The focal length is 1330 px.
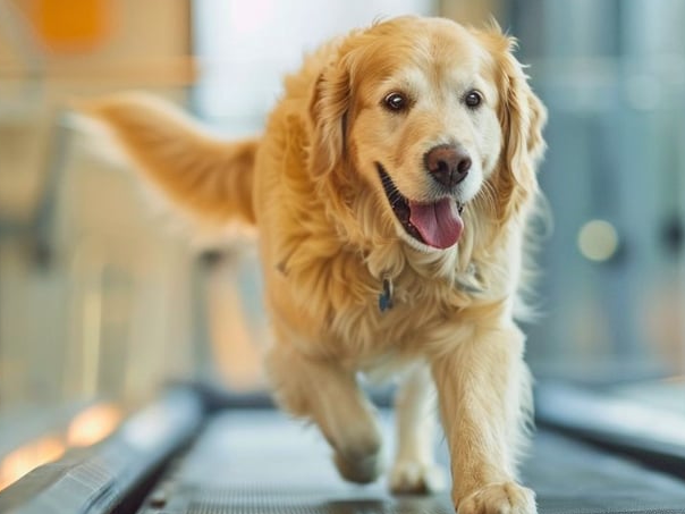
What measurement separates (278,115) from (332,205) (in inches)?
13.9

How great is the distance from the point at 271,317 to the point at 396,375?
30cm

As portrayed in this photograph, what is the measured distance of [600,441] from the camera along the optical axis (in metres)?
3.99

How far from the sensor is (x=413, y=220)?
2405mm

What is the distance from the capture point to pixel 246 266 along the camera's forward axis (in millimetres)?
5918

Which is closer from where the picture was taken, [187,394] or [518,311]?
[518,311]

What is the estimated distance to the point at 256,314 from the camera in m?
5.95

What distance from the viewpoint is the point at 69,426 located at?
445 cm

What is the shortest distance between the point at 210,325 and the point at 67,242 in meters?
0.76

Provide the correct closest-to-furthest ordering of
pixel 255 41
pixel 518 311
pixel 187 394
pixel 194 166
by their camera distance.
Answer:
pixel 518 311
pixel 194 166
pixel 187 394
pixel 255 41

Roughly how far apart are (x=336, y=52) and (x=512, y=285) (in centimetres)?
57

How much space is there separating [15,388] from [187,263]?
4.18ft

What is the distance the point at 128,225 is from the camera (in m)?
5.86

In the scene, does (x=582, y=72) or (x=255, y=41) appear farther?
(x=255, y=41)

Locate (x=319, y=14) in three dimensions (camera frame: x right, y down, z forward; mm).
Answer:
(-137, -1436, 7917)

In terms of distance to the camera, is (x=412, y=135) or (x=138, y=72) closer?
(x=412, y=135)

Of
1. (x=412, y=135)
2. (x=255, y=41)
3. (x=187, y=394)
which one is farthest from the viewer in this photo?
(x=255, y=41)

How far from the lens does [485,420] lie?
2385mm

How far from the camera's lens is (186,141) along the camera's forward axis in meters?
3.47

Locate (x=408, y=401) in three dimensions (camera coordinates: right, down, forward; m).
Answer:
(0.16, 0.34, 3.16)

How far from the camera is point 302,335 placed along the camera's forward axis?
271cm

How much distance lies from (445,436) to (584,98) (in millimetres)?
3686

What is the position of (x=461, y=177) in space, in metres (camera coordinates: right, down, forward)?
(0.21, -0.14, 2.30)
